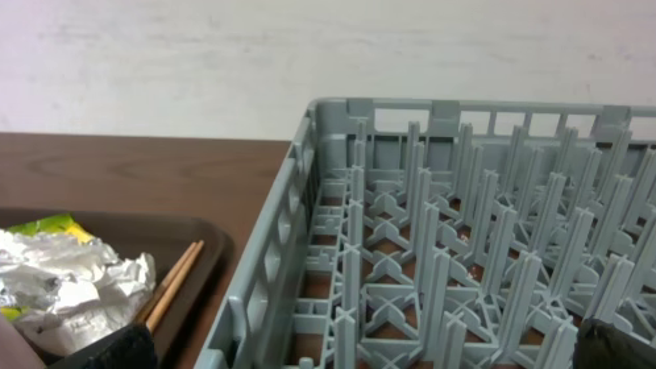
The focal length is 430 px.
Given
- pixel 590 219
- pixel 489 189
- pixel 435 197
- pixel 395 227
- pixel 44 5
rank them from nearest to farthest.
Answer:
1. pixel 590 219
2. pixel 489 189
3. pixel 395 227
4. pixel 435 197
5. pixel 44 5

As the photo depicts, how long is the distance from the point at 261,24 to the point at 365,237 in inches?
12.76

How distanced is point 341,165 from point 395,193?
0.225 feet

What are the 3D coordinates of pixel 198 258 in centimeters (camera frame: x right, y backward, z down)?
(-11.3, -38.2, 6.6)

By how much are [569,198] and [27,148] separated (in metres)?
0.701

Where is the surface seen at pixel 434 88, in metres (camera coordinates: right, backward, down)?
(0.142, -0.565, -0.126)

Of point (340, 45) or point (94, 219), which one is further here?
point (340, 45)

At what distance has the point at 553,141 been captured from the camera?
1.415ft

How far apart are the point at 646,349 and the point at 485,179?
0.276 metres

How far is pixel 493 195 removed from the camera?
337 mm

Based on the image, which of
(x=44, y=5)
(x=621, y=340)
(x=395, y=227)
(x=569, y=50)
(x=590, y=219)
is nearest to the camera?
(x=621, y=340)

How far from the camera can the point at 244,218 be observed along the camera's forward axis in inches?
17.88

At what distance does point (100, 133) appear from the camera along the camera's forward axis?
0.662 metres

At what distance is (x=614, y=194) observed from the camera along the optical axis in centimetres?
33.7

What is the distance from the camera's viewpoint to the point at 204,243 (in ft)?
1.316

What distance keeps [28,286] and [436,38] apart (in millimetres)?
487

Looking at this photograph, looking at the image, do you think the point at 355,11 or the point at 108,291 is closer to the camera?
the point at 108,291

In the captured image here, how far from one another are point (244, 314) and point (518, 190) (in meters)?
0.348

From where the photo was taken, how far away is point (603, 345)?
77 mm

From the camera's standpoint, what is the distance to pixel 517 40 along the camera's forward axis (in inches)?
20.63

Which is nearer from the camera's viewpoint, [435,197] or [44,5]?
[435,197]

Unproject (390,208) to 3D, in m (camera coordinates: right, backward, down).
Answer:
(0.065, -0.433, 0.025)

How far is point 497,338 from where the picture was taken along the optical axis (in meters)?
0.280
